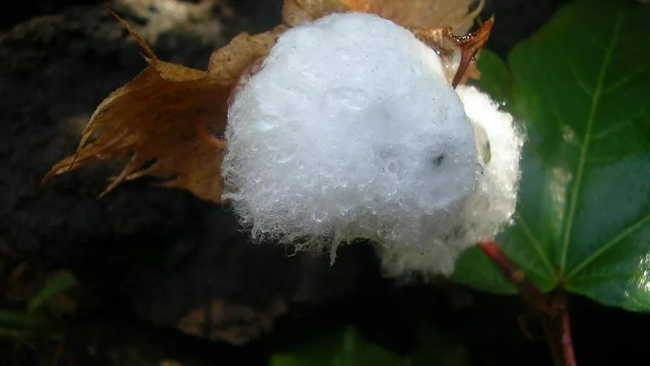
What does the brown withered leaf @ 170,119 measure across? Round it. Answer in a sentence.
I'd put it at 4 cm.

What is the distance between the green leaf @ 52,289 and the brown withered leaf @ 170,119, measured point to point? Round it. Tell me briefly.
Estimated: 8 cm.

